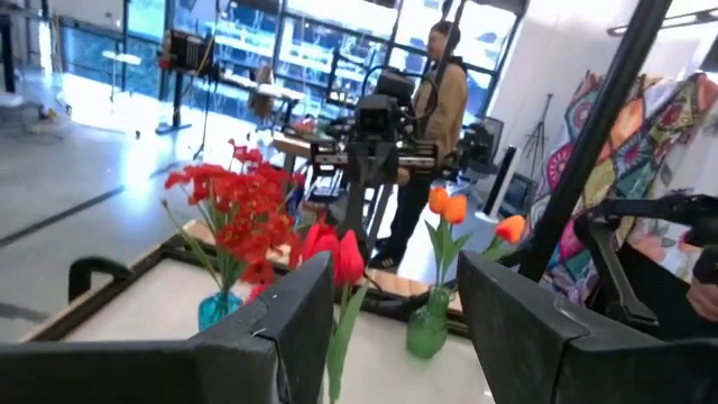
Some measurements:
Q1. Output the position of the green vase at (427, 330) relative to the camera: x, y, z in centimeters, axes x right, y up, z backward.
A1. 11.6, -22.2, -64.5

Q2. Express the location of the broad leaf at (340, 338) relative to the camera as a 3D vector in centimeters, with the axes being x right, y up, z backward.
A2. -2.0, -11.6, -31.6

